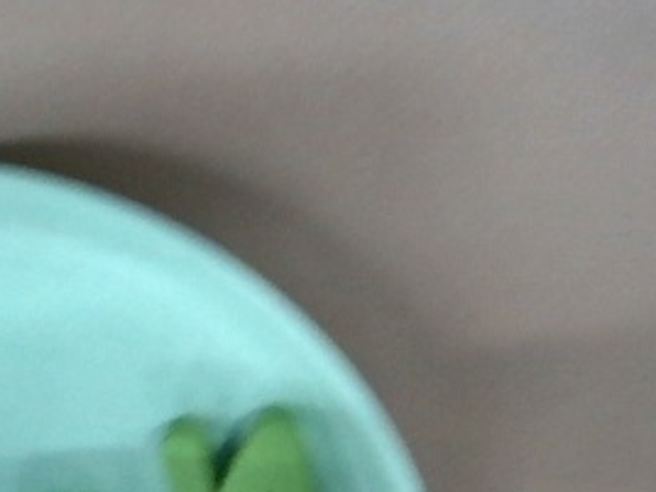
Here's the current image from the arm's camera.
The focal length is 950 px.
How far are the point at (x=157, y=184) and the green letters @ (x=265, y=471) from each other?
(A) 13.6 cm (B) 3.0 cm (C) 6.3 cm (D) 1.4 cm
(C) 6.3 cm
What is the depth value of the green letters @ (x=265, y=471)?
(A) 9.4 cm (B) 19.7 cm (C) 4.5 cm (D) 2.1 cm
(B) 19.7 cm
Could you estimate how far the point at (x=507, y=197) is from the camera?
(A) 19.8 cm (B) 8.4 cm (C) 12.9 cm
(A) 19.8 cm
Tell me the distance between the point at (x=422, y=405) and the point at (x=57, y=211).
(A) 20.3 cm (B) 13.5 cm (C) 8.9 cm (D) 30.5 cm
(C) 8.9 cm
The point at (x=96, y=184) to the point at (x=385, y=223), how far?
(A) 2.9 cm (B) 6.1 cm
(B) 6.1 cm
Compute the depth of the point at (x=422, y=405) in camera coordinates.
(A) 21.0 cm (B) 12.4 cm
(A) 21.0 cm
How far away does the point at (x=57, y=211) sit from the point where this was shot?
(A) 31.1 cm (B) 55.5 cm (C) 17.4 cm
(C) 17.4 cm
